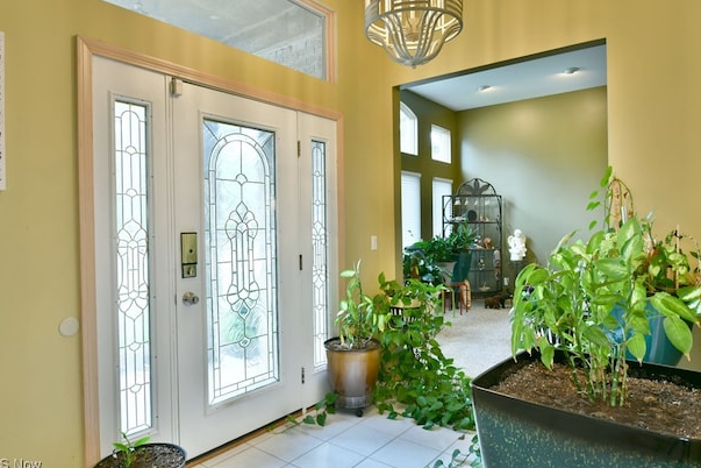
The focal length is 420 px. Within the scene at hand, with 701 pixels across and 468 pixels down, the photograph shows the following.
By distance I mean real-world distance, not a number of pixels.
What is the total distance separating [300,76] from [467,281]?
444cm

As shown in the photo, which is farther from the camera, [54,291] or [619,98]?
[619,98]

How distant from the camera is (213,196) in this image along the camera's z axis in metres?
2.33

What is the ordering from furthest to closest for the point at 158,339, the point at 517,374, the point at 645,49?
the point at 645,49 → the point at 158,339 → the point at 517,374

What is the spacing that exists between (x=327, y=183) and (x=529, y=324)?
2110 millimetres

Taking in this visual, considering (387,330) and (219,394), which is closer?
(219,394)

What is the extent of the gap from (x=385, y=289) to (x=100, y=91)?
2.21 meters

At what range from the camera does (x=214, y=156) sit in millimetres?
2335

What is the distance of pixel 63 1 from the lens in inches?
69.7

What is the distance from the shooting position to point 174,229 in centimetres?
213

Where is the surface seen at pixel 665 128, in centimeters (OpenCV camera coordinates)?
(179, -60, 239)

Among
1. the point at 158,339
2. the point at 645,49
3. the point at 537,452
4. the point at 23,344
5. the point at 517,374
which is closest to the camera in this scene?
the point at 537,452

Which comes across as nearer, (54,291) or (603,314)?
(603,314)

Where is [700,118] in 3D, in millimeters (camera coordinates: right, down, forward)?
(1907, -631, 2295)

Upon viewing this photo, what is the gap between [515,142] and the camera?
6.86 meters

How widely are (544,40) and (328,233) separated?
1.93 metres

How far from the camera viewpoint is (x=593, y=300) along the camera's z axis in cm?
94

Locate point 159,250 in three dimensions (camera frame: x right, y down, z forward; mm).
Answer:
(-940, 83, 2071)

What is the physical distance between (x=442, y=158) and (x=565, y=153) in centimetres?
187

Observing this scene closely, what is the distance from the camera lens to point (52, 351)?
174cm

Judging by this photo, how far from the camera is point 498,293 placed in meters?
6.58

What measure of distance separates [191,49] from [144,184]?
774mm

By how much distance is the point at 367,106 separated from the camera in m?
3.33
